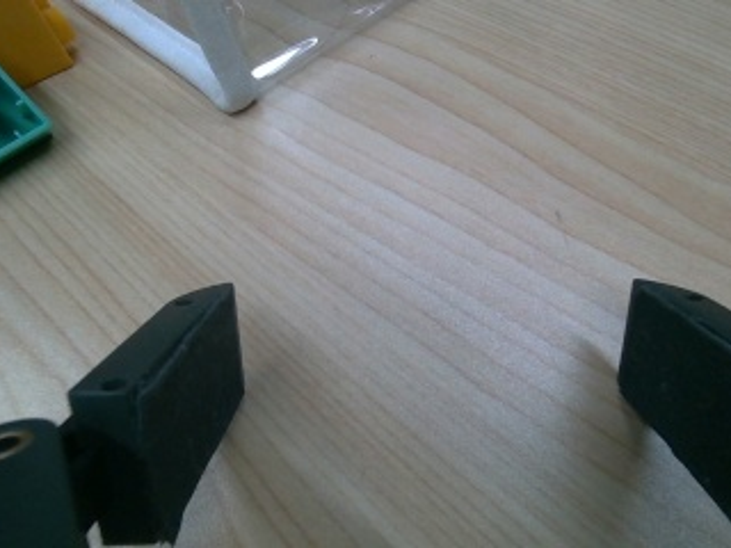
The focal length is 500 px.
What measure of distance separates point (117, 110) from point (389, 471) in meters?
0.123

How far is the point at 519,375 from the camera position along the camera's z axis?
4.01 inches

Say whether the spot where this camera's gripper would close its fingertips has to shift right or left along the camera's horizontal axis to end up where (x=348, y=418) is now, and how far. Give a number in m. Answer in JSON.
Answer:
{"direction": "left", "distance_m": 0.018}

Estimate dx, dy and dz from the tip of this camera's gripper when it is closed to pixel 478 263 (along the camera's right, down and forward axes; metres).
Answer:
(0.012, -0.009, 0.003)

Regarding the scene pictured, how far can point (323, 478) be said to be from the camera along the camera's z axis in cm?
9.4

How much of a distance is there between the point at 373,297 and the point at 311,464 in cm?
3.7

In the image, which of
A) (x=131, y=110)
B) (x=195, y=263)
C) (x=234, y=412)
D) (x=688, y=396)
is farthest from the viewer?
(x=131, y=110)

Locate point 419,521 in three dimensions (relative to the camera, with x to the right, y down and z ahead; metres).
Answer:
(0.010, 0.045, 0.090)

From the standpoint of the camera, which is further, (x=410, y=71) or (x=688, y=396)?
(x=410, y=71)

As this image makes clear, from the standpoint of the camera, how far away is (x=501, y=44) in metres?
0.152

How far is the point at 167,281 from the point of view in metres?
0.116

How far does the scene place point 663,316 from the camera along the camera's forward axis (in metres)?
0.074

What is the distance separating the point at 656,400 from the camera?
77 mm

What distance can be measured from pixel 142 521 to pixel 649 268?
11.1 centimetres

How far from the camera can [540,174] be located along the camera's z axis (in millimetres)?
127

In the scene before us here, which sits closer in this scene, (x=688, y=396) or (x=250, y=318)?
(x=688, y=396)

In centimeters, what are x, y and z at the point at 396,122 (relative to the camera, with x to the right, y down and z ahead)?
(0.9, -4.2, 13.8)

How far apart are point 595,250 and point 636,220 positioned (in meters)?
0.015

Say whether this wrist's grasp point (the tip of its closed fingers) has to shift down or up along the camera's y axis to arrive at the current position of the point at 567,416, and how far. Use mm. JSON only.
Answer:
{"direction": "down", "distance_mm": 22}

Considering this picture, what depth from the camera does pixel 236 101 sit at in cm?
13.9

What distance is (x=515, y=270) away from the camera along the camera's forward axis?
114 millimetres

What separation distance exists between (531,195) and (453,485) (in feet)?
0.237

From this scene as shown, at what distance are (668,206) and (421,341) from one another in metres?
0.073

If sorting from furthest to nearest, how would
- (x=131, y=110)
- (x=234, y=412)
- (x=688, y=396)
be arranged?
(x=131, y=110) > (x=234, y=412) > (x=688, y=396)

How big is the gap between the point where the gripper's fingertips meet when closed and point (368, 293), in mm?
14

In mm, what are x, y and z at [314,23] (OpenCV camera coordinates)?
(-16, -80, 158)
